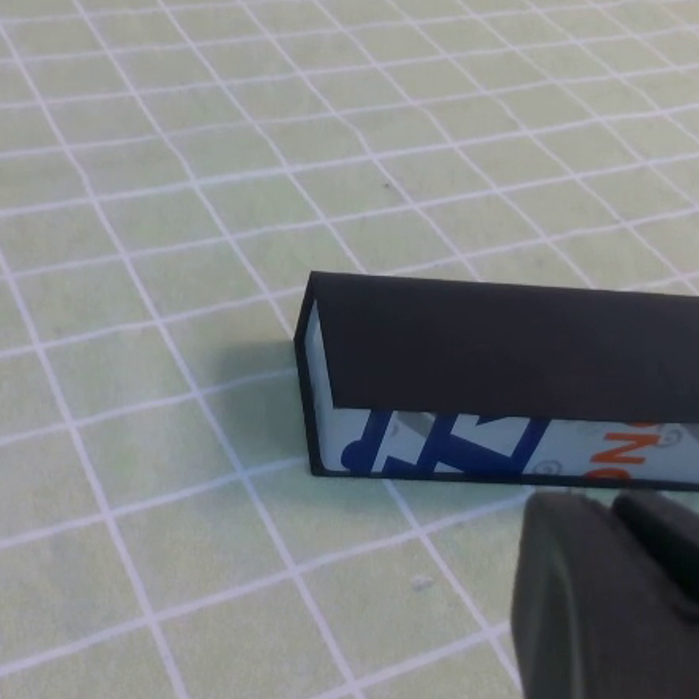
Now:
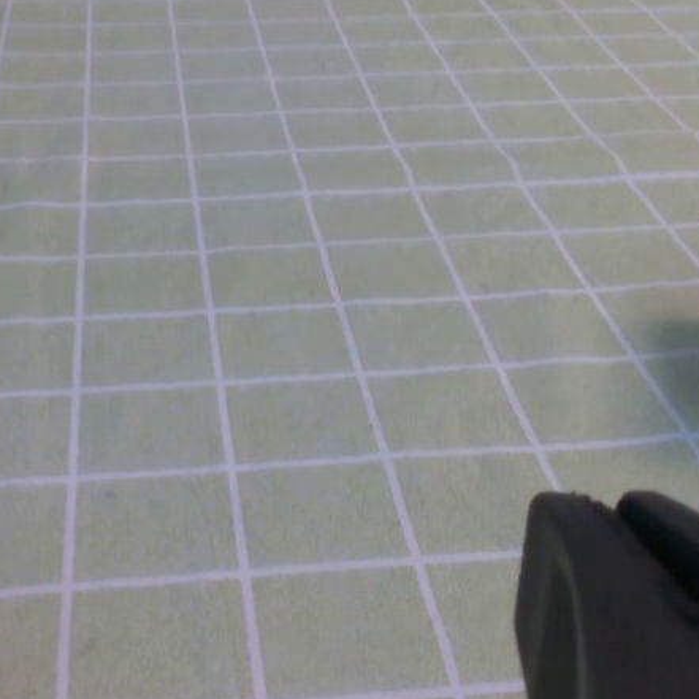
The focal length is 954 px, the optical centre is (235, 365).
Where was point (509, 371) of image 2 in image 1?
[81, 429]
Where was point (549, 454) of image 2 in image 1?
[118, 519]
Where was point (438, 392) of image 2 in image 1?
[10, 467]
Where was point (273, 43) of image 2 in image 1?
out of view
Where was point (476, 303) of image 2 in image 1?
[49, 351]
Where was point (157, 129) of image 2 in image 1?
out of view
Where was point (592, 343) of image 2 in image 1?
[159, 383]
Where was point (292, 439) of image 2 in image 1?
out of view
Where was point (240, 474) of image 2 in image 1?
out of view
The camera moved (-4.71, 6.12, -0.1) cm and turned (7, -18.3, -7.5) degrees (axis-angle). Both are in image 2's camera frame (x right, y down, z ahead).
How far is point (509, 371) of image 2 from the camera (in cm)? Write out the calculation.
Same point in image 1: (81, 429)
Lens distortion: small
Without the rotation = (81, 429) rotated by (-7, 18.3, 7.5) degrees = (373, 547)
Parallax in y = 547 - 371 = 176 px
Pixels from centre = 547 - 365 = 182 px
Depth = (focal length × move down - pixels from centre × move ahead) / parallax = (954 × 6.12 - 182 × (-0.1)) / 176 = (5838.48 - (-18.2)) / 176 = 5856.68 / 176 = 33.3 cm
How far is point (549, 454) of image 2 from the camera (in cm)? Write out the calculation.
Same point in image 1: (118, 519)
Lens distortion: small
Without the rotation = (118, 519) rotated by (-7, 18.3, 7.5) degrees = (398, 647)
Parallax in y = 647 - 454 = 193 px
Pixels from centre = 647 - 365 = 282 px
Depth = (focal length × move down - pixels from centre × move ahead) / parallax = (954 × 6.12 - 282 × (-0.1)) / 193 = (5838.48 - (-28.2)) / 193 = 5866.68 / 193 = 30.4 cm
